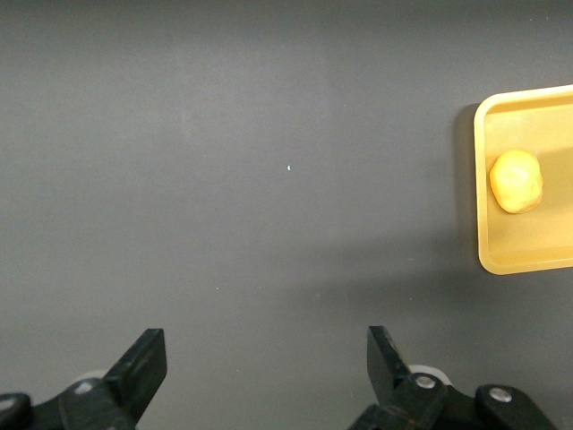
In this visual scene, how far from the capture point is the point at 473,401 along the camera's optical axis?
10.2cm

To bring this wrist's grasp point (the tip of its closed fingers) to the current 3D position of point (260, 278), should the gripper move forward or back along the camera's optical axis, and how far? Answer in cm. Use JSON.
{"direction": "forward", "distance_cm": 38.5}

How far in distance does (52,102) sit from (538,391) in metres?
0.902

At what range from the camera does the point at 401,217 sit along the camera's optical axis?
0.535 m

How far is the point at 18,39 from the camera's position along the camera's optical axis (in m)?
0.495

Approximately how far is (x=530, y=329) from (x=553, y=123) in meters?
0.328

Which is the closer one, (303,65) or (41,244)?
(303,65)

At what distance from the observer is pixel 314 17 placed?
1.612 ft

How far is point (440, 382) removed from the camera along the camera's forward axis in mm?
105

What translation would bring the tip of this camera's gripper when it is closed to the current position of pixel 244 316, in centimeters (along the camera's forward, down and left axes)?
(39.5, 9.5, 6.1)

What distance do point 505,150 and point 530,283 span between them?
219mm

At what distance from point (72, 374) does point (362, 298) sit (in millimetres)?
497

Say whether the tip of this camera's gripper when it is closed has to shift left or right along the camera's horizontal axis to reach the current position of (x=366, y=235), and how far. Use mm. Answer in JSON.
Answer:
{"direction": "right", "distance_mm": 130}

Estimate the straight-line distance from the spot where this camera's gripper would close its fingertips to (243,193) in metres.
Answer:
0.383

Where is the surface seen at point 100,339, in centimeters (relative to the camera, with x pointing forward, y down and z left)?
(56.5, 19.7, 31.0)

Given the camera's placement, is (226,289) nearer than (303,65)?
No

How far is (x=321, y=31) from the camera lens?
49.4 cm

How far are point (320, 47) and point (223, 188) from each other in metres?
0.249

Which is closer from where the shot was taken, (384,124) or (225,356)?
(384,124)

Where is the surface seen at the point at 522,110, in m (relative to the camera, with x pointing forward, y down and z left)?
(0.511, -0.161, -0.346)

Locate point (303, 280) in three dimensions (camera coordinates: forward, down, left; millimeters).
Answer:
(550, 98, -22)

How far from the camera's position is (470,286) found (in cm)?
55.2

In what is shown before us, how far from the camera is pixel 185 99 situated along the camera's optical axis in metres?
0.508

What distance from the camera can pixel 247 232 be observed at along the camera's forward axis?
1.766 feet

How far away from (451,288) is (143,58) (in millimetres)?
585
